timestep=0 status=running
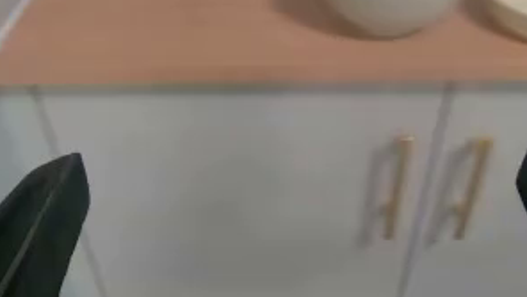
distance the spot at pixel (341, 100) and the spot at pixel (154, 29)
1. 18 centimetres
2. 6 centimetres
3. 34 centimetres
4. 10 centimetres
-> 1
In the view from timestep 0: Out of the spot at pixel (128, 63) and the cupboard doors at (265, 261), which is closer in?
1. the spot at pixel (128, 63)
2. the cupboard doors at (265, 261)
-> 1
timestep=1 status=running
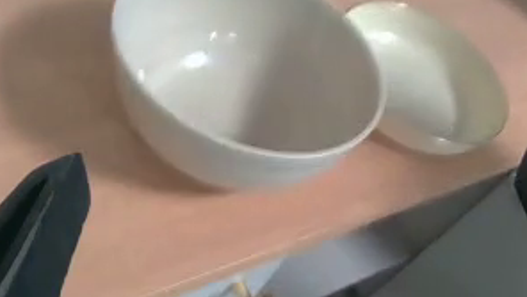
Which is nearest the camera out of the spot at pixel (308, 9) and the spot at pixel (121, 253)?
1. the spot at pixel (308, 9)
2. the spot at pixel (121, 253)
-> 2
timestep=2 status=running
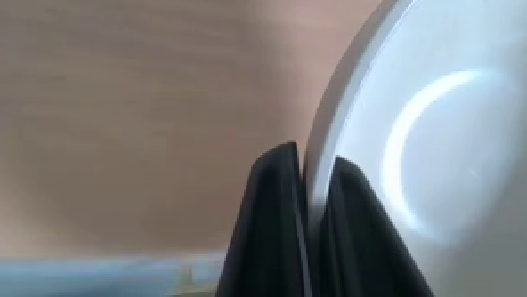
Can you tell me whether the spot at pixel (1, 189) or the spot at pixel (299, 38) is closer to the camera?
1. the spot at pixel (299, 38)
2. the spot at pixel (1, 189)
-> 2
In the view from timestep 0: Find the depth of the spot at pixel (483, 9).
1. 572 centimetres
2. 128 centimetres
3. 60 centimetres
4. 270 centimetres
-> 3
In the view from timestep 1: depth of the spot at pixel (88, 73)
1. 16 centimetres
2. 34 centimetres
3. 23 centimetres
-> 2
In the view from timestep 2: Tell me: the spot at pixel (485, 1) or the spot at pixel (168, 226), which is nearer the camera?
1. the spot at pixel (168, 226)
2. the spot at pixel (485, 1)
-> 2
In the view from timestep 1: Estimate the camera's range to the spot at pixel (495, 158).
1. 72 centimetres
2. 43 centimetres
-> 2
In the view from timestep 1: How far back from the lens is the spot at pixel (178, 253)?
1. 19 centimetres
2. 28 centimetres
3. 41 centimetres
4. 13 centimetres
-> 2
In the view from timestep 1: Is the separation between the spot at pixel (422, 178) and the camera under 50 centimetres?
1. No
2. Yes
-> 2
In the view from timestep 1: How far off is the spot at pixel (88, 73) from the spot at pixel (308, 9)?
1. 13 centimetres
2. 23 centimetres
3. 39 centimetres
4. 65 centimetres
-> 1
